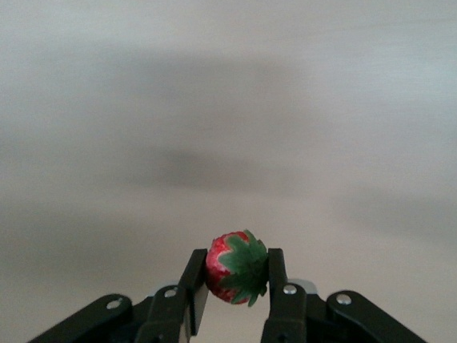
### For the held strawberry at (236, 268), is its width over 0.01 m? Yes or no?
yes

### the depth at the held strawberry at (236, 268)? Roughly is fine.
0.14 m

